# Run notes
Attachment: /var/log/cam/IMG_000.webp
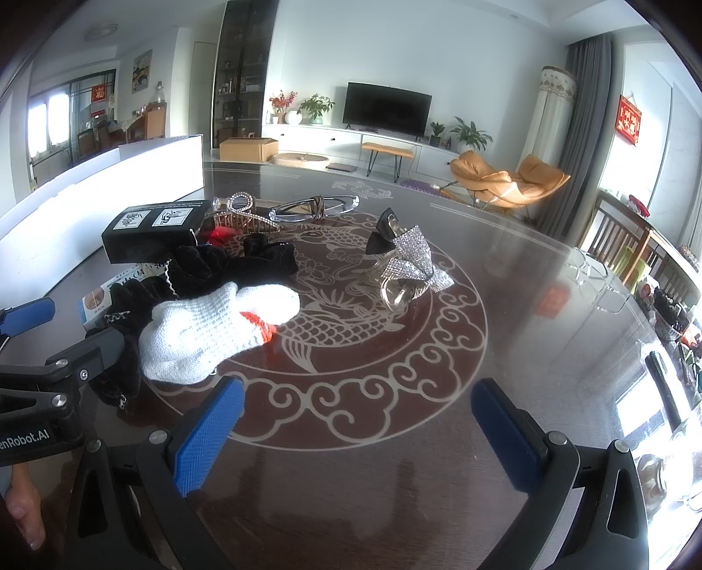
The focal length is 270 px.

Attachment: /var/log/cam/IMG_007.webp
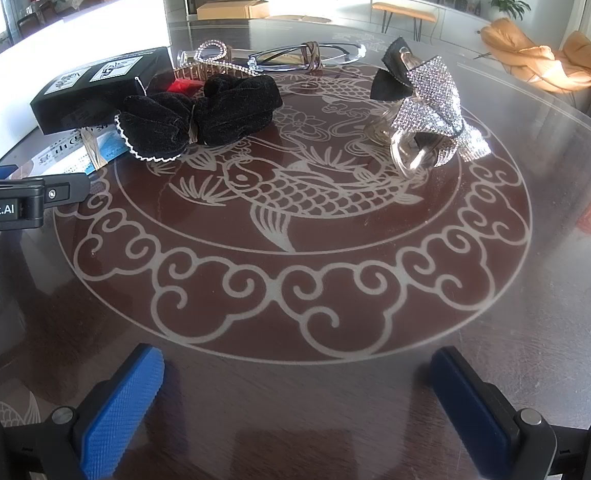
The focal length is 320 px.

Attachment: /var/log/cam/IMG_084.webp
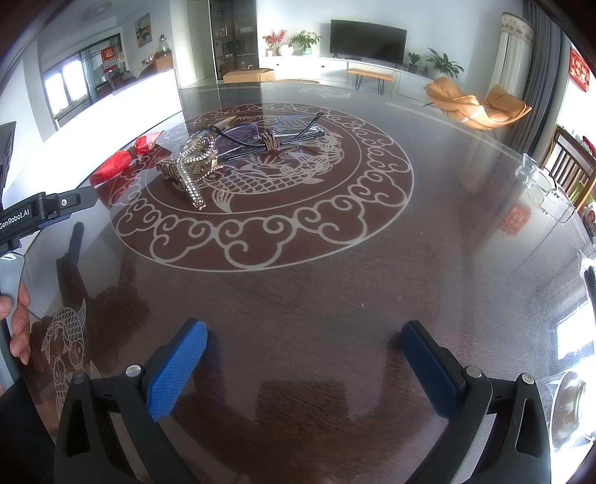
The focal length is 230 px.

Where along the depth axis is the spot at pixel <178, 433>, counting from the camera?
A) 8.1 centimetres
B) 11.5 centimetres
A
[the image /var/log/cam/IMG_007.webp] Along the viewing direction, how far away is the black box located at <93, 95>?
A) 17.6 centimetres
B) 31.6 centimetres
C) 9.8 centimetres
A
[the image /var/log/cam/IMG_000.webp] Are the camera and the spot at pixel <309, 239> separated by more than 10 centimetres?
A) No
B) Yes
B
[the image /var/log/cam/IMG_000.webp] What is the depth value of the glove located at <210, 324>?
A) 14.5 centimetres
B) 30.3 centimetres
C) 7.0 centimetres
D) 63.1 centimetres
A
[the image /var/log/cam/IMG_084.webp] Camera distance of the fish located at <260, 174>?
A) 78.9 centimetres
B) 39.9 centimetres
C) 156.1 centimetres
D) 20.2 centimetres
D
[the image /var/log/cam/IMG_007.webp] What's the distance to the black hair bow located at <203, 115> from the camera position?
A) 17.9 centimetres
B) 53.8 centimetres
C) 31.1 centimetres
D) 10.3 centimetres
A
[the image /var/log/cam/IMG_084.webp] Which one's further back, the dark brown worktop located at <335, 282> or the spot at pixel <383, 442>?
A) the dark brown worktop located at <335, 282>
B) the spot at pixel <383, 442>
A
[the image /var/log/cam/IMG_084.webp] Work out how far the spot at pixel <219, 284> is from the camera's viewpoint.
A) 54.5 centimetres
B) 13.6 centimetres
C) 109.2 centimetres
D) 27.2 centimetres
B
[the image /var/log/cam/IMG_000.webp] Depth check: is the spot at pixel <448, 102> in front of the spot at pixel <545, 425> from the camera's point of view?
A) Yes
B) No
B
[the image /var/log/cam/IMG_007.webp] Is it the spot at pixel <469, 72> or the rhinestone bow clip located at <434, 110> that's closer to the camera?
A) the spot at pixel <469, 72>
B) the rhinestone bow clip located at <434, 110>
B
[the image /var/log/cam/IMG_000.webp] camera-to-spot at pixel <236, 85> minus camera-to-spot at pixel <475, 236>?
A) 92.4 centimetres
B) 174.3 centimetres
B
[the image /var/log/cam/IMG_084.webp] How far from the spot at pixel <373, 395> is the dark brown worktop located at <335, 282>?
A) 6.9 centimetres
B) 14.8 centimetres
A
